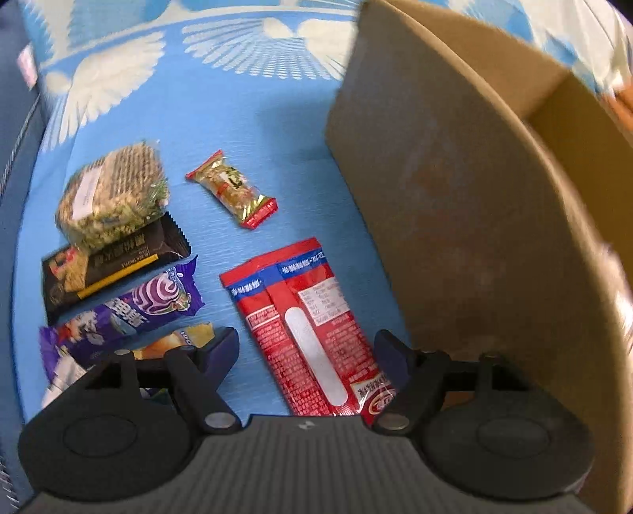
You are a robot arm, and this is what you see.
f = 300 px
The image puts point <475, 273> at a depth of 10.7 cm.
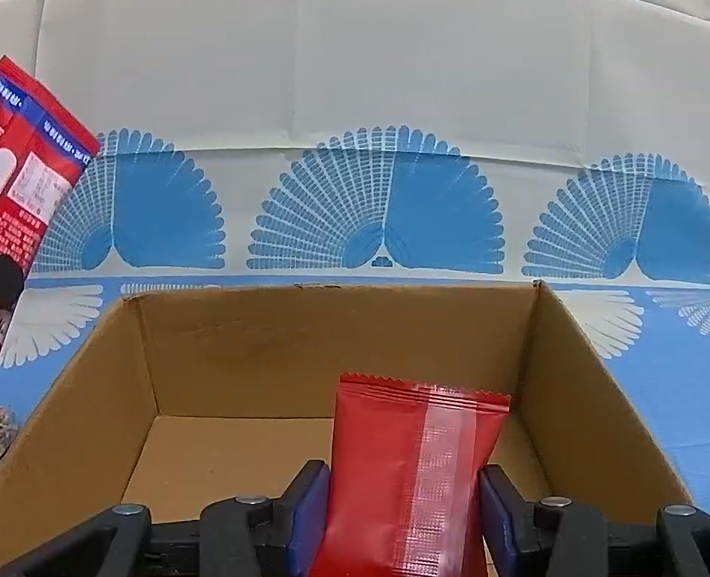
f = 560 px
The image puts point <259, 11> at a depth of 54.2 cm.
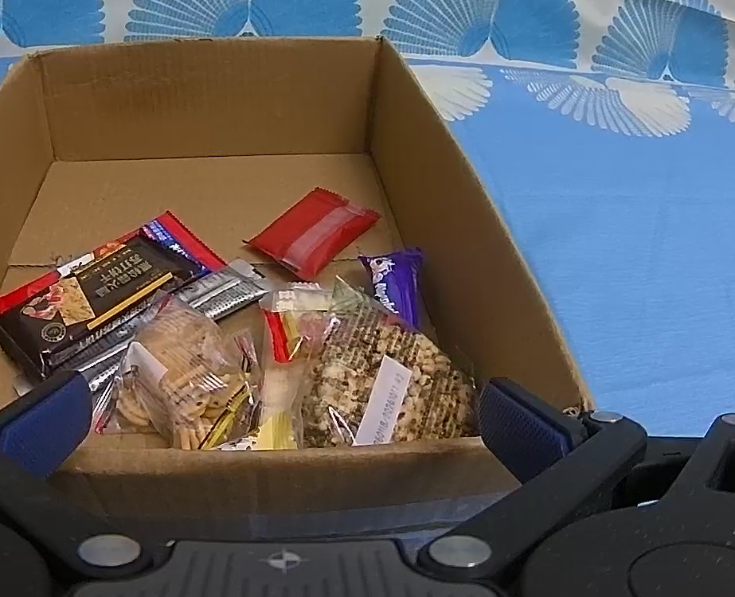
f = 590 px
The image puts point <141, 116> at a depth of 42.4 cm.
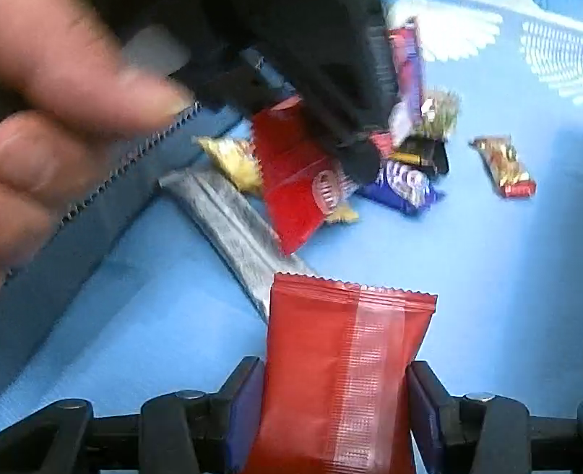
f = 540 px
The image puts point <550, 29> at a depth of 51.5 cm.
